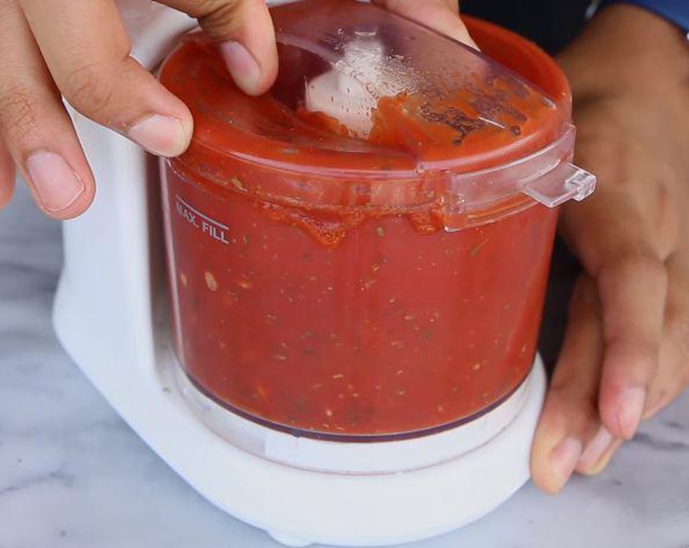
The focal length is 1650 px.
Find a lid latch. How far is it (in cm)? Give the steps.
Position in the image: (561, 185)
Edges: (522, 192), (595, 178)
Size in pixels = sqrt((595 - 522)**2 + (192 - 178)**2) = 74 px
Actual size ~ 1.9 cm
Distance from the camera = focal length * actual size / size in pixels = 1650 * 1.9 / 74 = 42.4 cm
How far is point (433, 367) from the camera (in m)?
0.443
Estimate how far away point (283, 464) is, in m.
0.463
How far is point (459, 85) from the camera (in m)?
0.436
